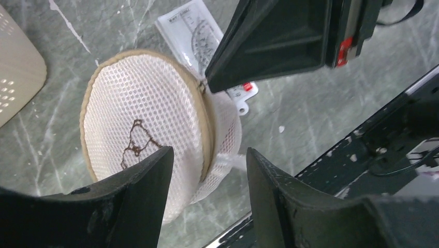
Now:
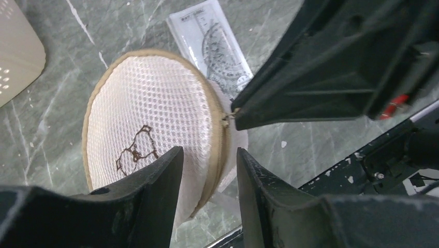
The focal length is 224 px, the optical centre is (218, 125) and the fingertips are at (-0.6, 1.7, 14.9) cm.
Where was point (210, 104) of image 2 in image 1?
[190, 86]
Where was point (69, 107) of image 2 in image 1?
[71, 114]
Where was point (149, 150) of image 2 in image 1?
[146, 139]
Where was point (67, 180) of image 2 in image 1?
[75, 184]
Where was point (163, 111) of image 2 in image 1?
[151, 105]
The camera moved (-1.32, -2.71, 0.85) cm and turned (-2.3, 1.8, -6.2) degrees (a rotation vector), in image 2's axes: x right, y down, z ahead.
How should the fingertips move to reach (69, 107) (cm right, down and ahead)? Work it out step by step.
In image 1: (71, 114)
Lens distortion: small
Corrected for the turn = (71, 114) rotated by (2.3, -1.8, 6.2) degrees = (63, 88)
Shift in y = 88 - 107 = -19 px
Pixels from centre = 88 - 125 = -37 px
Depth = (focal length · move down - pixels from centre · move ahead) / shift = (224 · (-2.71) - (-37) · 0.85) / (-19) = (-607.04 - (-31.45)) / (-19) = -575.59 / (-19) = 30.3 cm
Right of the camera ≈ -20.5 cm
Down from the camera ≈ -2.4 cm
Offset = (right, down, depth) - fingertips = (-20.5, -2.4, 30.3) - (-0.6, 1.7, 14.9) = (-19.9, -4.1, 15.4) cm
Between the fingers? no
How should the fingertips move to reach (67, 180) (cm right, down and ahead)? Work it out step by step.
In image 1: (75, 184)
Lens distortion: small
Corrected for the turn = (75, 184) rotated by (2.3, -1.8, 6.2) degrees = (61, 159)
Shift in y = 159 - 180 = -21 px
Pixels from centre = 159 - 125 = 34 px
Depth = (focal length · move down - pixels from centre · move ahead) / shift = (224 · (-2.71) - 34 · 0.85) / (-21) = (-607.04 - 28.9) / (-21) = -635.94 / (-21) = 30.3 cm
Right of the camera ≈ -20.8 cm
Down from the camera ≈ 7.6 cm
Offset = (right, down, depth) - fingertips = (-20.8, 7.6, 30.3) - (-0.6, 1.7, 14.9) = (-20.2, 5.9, 15.4) cm
Between the fingers? no
